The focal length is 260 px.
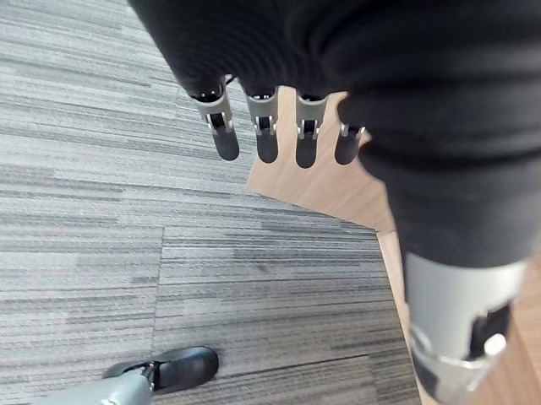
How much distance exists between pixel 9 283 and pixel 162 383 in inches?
10.91

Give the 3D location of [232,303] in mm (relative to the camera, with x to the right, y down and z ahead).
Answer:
(-81, 156, 488)

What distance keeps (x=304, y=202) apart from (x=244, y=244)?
0.16 metres

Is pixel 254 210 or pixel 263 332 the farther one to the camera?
pixel 254 210

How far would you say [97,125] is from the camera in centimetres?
55.5

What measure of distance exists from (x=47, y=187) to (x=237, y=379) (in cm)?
47.0

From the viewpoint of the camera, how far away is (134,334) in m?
0.42

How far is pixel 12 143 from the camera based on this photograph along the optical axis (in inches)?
19.04

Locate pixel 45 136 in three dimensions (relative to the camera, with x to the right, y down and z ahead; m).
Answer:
(-0.445, -0.159, 0.509)

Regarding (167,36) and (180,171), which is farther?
(180,171)

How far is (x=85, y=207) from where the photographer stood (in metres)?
0.48

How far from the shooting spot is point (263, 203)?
0.61 m

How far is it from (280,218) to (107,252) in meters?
0.34

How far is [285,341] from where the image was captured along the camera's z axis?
49.2 cm

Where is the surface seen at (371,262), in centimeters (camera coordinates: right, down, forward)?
(23.1, 10.8, 64.8)

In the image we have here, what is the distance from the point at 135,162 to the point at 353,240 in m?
0.52

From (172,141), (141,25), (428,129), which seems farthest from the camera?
(141,25)

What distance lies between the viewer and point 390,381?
0.53 m

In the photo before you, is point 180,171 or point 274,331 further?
point 180,171

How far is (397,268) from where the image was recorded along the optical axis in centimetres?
64.3

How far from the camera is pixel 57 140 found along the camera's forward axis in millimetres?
514

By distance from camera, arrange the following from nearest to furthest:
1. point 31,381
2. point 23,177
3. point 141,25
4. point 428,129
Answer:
point 428,129 < point 31,381 < point 23,177 < point 141,25

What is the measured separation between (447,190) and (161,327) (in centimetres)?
48.1
